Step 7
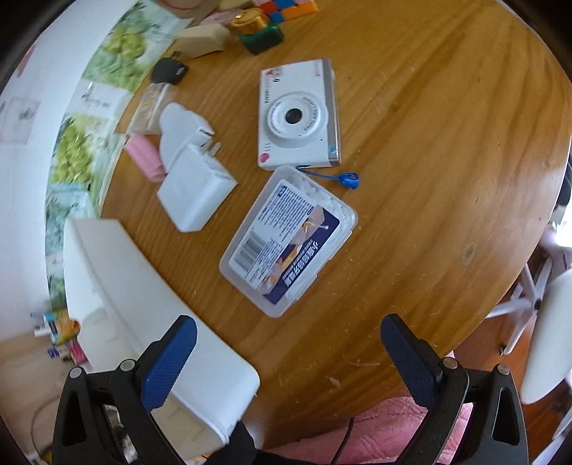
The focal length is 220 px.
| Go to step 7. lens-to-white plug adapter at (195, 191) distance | 0.16 m |
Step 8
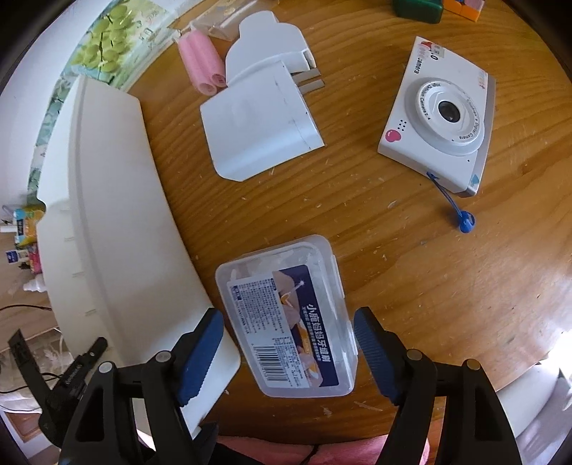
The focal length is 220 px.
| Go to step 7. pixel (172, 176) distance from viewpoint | 0.16 m |
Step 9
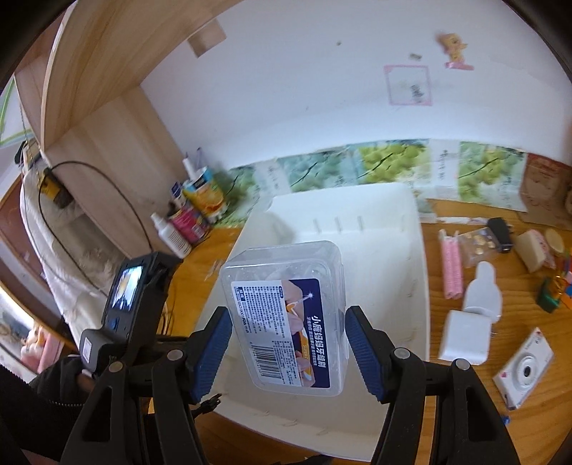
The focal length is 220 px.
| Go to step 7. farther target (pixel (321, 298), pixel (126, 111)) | pixel (126, 111) |
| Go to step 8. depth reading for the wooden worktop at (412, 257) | 0.11 m |
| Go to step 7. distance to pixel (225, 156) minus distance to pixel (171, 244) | -0.04 m |
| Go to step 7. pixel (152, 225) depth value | 0.22 m |
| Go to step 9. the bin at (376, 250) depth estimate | 0.32 m |
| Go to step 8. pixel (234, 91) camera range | 0.10 m |
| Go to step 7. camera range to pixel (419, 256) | 0.14 m |
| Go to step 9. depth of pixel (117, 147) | 0.35 m |
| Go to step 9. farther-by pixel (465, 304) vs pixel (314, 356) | 0.08 m |
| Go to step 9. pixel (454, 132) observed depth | 0.25 m |
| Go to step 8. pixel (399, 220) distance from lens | 0.11 m |
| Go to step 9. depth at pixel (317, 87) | 0.29 m |
